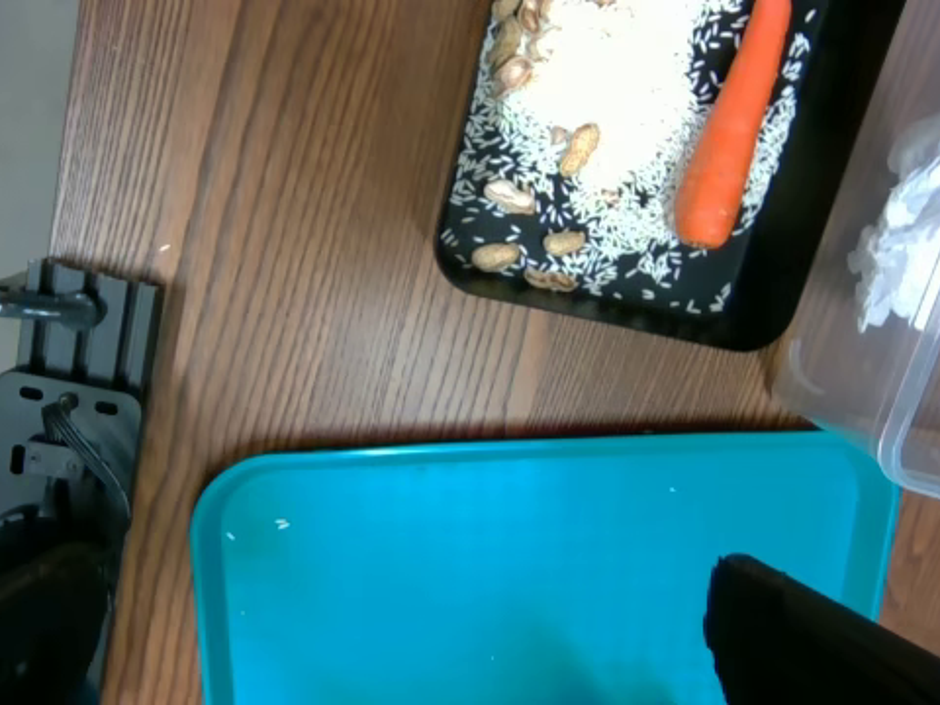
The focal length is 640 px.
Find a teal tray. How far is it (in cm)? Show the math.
Pixel: (455, 574)
Endpoints: (196, 582), (887, 564)
Size in the image = √((887 - 196)² + (582 - 564)²) = 691 px
Actual size ≈ 41.6 cm
Distance from the camera = focal length × actual size / size in the image = 640 × 41.6 / 691 = 38.5 cm
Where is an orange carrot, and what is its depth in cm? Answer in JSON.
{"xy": [711, 188], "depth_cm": 31.0}
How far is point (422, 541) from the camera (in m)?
0.370
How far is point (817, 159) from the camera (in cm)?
32.6
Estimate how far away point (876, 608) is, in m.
0.396
